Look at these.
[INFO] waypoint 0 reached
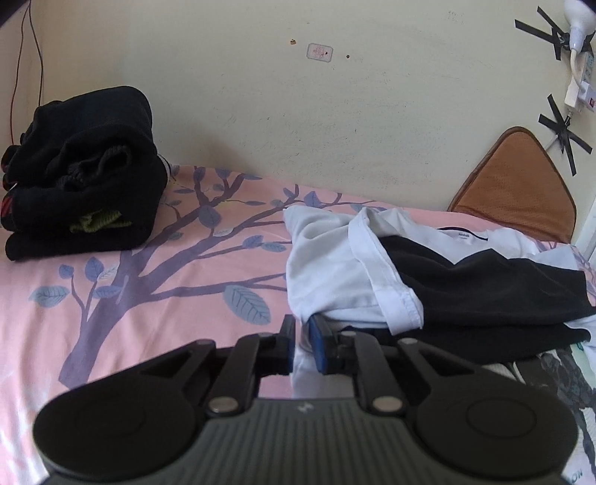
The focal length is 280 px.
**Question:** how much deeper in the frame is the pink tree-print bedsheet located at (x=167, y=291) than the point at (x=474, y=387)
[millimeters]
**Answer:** 127mm

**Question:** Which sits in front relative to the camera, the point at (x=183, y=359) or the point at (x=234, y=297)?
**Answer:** the point at (x=183, y=359)

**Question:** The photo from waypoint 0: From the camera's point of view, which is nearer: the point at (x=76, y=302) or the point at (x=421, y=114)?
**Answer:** the point at (x=76, y=302)

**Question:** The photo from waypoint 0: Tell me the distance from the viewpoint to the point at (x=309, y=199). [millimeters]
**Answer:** 377mm

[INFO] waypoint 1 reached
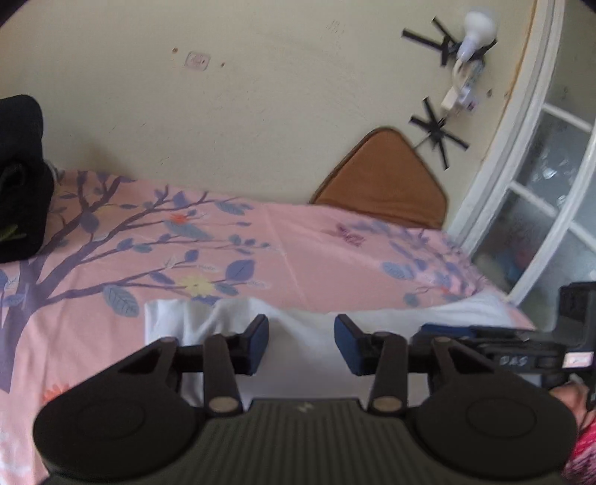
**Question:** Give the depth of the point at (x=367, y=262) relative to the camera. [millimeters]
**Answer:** 397mm

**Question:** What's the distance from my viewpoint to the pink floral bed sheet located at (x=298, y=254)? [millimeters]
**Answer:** 359mm

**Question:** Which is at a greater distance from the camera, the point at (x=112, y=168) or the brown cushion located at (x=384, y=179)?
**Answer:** the brown cushion located at (x=384, y=179)

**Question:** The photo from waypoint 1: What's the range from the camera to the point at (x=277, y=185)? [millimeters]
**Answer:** 476mm

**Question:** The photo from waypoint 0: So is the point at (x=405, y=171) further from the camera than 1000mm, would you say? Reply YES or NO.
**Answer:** NO

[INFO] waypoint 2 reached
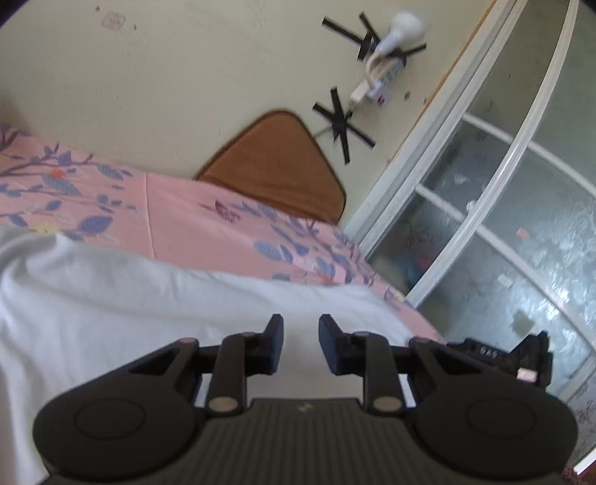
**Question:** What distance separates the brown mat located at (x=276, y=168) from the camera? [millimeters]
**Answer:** 528mm

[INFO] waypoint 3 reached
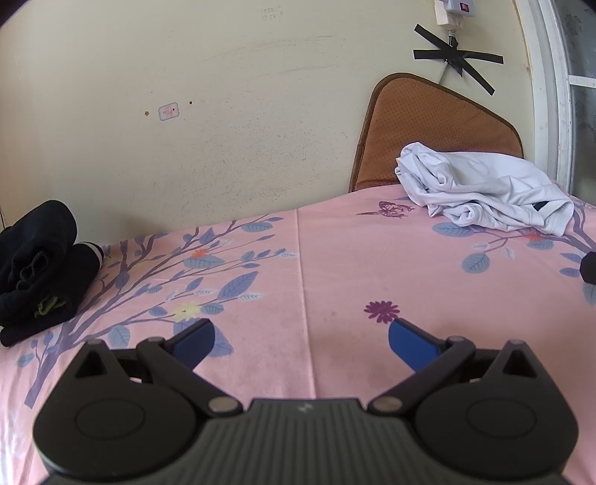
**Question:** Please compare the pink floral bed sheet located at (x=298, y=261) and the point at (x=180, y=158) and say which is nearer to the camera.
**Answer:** the pink floral bed sheet located at (x=298, y=261)

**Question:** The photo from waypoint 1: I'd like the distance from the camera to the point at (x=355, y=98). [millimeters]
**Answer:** 423mm

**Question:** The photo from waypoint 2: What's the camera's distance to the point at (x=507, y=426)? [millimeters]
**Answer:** 43mm

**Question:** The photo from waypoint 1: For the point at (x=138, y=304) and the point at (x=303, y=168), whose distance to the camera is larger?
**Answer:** the point at (x=303, y=168)

